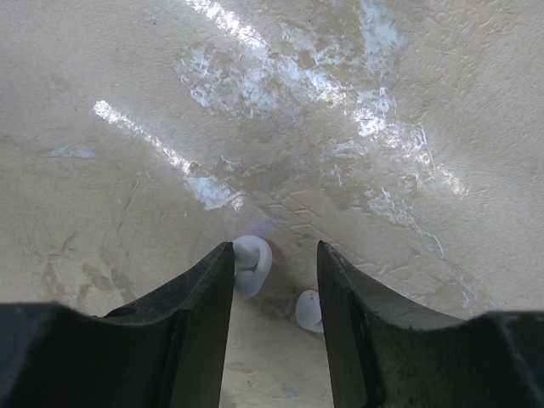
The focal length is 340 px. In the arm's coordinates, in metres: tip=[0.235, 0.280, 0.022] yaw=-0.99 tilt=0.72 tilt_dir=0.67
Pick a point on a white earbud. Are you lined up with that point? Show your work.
White earbud: at (252, 250)
Going straight down, the gripper lands at: (277, 242)
Error right in the image: about -0.012 m
Error up in the image: about -0.004 m
Image right, in the arm's axes = (cos(yaw), sin(yaw)) = (cos(-0.99), sin(-0.99)) = (0.549, -0.836)
Image up, in the arm's axes = (-sin(yaw), cos(yaw)) = (0.836, 0.549)
Move = error right * image right + error up * image up = -0.012 * (0.549, -0.836) + (-0.004) * (0.836, 0.549) = (-0.010, 0.008) m
Goal = tip + move = (0.235, 0.280) + (-0.010, 0.008) = (0.225, 0.288) m
Length of the move = sqrt((-0.010)^2 + 0.008^2) = 0.013 m
Lined up (within 0.02 m)? 0.013 < 0.02, so yes
